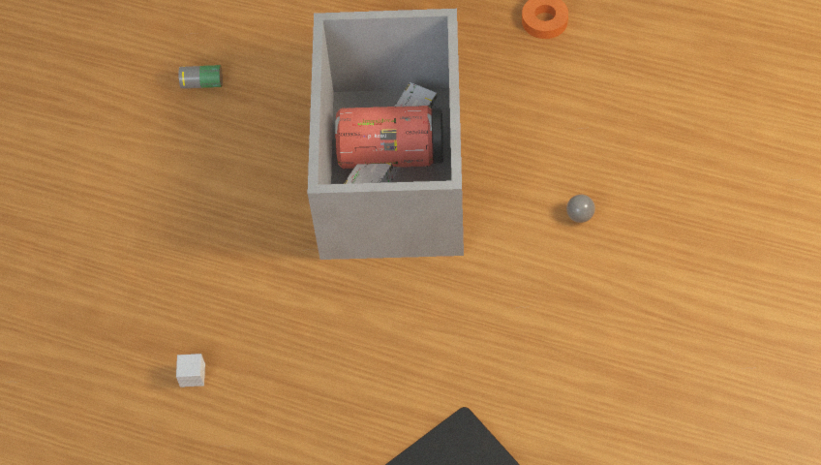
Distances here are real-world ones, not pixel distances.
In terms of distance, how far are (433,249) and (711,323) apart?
38.8 cm

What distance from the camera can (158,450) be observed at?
1.937m

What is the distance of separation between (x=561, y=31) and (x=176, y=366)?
2.553 feet

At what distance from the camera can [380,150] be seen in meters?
2.086

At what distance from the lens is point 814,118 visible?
2163mm

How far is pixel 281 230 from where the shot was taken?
6.904 feet

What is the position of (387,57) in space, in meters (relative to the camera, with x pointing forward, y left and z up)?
(2.153, 0.033, 0.252)

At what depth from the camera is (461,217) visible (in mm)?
1984

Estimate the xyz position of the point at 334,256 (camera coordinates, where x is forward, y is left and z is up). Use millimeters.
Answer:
(2068, 105, -33)

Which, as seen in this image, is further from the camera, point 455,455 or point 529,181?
point 529,181

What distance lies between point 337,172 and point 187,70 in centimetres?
28.4

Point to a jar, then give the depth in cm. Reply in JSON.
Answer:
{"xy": [389, 136], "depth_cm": 208.0}

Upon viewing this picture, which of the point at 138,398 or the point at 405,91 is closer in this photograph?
the point at 138,398

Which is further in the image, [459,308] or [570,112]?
[570,112]

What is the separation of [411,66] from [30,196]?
1.911 ft

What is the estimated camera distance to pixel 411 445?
1.913m

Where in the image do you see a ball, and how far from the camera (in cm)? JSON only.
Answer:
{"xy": [580, 208], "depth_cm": 205.8}

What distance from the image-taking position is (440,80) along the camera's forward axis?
7.221 ft

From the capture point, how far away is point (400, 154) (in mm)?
2089
